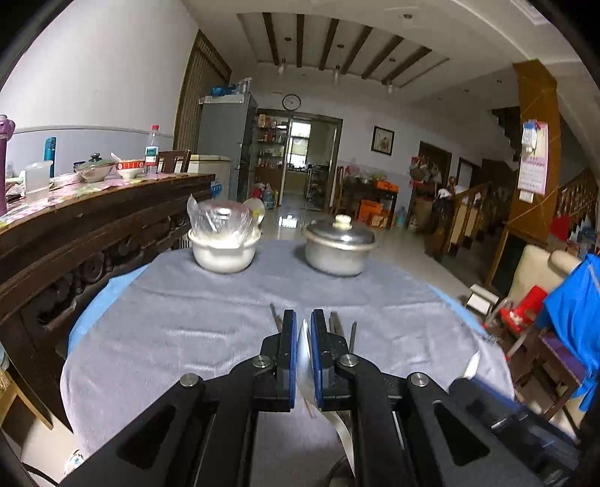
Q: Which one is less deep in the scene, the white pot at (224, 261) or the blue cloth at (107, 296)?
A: That would be the blue cloth.
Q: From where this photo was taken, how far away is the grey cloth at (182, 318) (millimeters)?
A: Close to 362mm.
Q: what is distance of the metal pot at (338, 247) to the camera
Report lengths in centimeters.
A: Roughly 54.7cm from the viewpoint.
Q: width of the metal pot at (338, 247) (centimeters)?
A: I'd say 19.1cm.
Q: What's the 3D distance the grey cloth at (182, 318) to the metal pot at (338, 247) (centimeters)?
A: About 37.7cm, straight-line.
